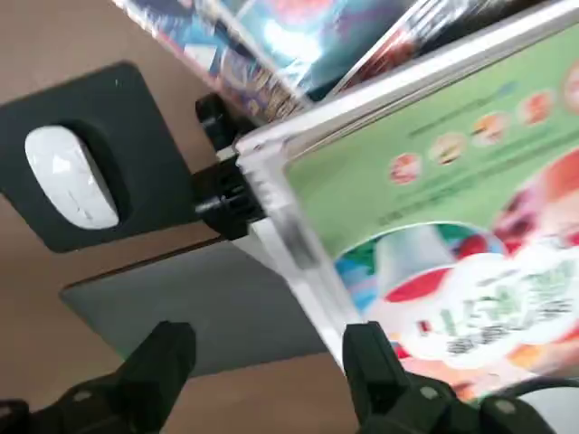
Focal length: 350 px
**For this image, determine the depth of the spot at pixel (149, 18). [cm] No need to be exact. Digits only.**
27

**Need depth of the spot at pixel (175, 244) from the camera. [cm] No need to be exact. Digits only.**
39

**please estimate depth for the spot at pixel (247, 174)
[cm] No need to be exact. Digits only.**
20

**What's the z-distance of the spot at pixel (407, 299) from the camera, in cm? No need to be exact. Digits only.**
21

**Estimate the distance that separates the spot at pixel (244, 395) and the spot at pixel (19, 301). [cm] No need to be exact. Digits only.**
35

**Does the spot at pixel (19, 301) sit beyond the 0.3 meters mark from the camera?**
yes

